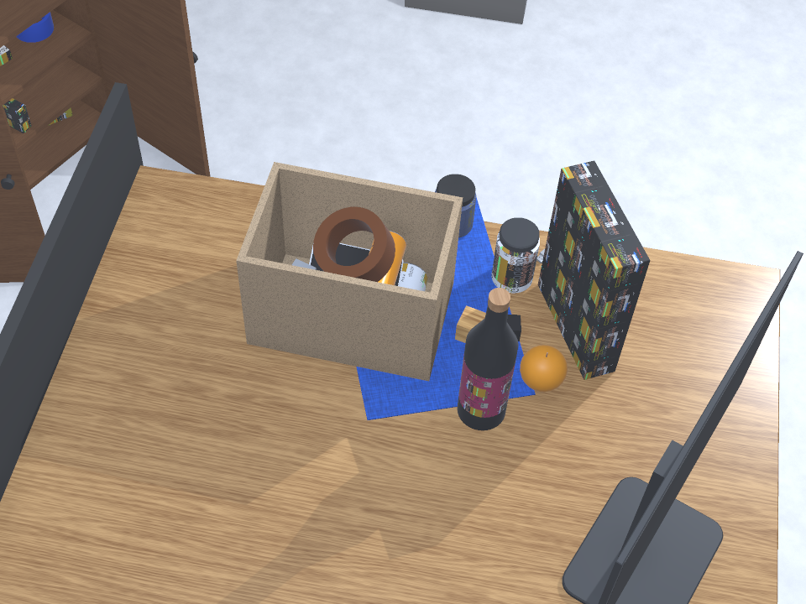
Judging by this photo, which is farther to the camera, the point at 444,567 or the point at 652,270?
the point at 652,270

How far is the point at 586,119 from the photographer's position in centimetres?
324.9

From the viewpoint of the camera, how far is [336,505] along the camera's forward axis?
72.26 inches

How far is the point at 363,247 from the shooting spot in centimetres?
203.8

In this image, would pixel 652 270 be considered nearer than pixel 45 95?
Yes

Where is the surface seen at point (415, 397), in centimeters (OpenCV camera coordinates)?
(1.9, 15.0, 194.7)

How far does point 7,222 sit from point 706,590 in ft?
5.58

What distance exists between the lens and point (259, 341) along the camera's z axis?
1.98m

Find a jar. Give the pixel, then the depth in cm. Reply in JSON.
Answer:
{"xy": [515, 255], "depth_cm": 198.3}

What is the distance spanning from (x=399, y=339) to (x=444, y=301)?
11.2 centimetres

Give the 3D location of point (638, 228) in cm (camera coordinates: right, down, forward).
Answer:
(57.7, -18.0, 303.9)

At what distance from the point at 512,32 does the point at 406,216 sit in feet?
5.37

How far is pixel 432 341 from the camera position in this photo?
6.139 feet

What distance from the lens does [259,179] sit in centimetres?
309.4

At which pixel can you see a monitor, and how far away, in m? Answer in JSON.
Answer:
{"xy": [683, 525], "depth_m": 1.823}

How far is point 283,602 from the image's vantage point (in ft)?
5.72

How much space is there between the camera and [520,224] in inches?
78.62

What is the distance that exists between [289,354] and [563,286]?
451 mm

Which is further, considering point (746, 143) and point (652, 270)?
point (746, 143)
